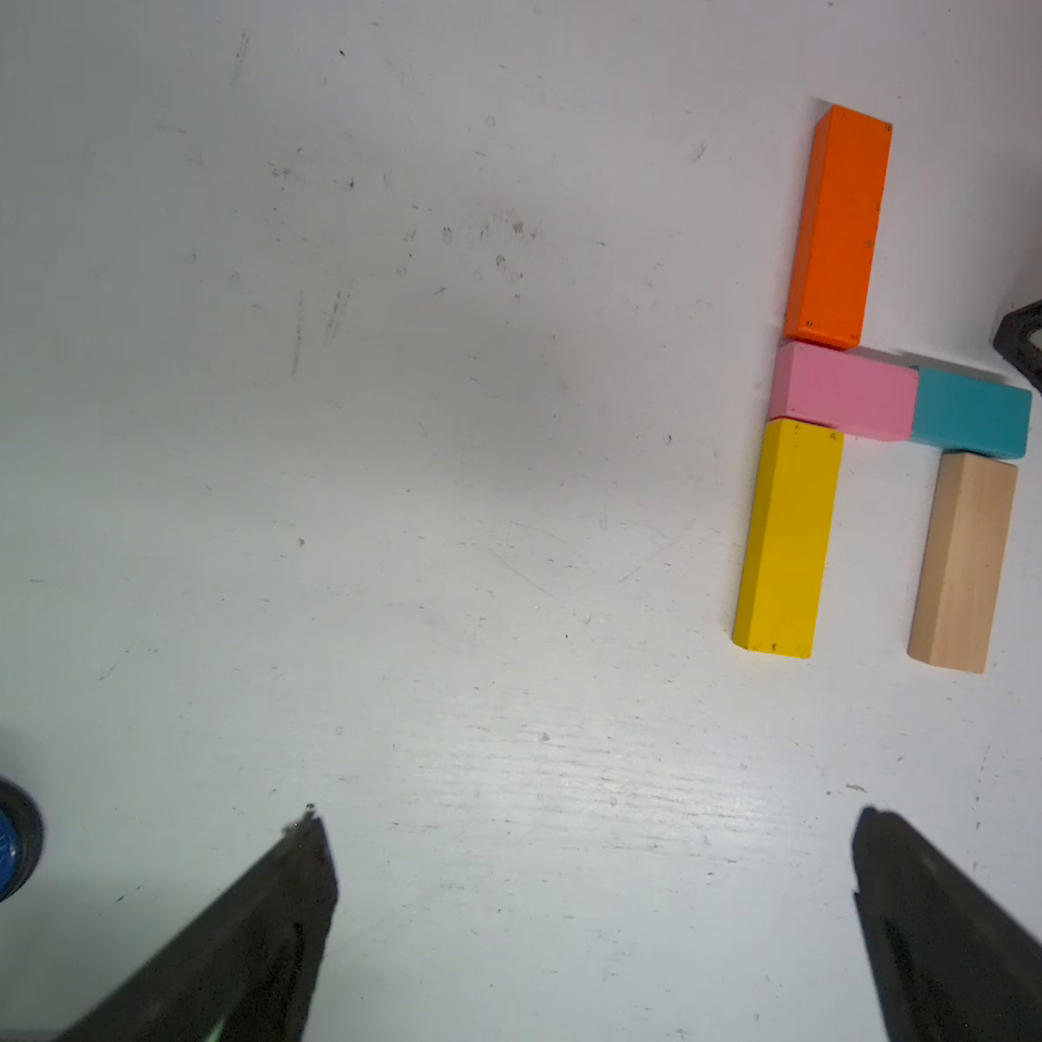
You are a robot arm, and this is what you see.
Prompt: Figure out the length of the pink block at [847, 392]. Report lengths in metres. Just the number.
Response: 0.062

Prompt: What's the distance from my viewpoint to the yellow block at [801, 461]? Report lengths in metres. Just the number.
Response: 0.234

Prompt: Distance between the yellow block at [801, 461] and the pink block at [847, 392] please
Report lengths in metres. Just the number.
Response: 0.033

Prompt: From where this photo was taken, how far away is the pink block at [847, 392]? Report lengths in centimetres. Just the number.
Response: 23.6

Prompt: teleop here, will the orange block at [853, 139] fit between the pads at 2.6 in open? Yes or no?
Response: yes

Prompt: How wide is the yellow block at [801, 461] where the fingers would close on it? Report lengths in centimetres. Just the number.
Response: 3.2

